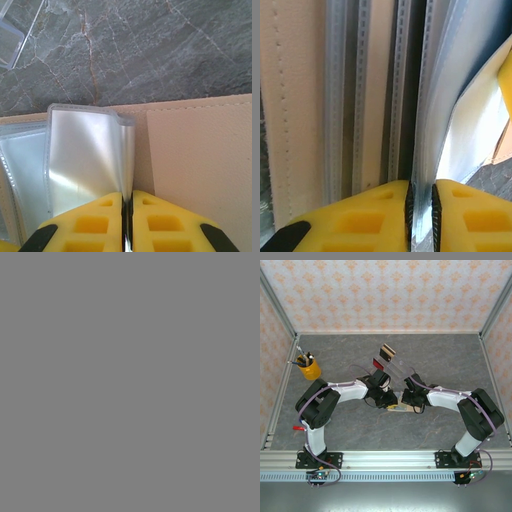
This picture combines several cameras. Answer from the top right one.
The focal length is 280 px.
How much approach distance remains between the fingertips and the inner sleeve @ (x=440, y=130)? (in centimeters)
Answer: 1.4 centimetres.
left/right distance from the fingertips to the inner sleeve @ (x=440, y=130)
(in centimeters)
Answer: 0.6 centimetres to the right.
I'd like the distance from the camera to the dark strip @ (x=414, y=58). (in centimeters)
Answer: 8.6 centimetres.
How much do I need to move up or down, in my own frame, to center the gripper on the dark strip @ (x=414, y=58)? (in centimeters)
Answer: 4.2 centimetres up.
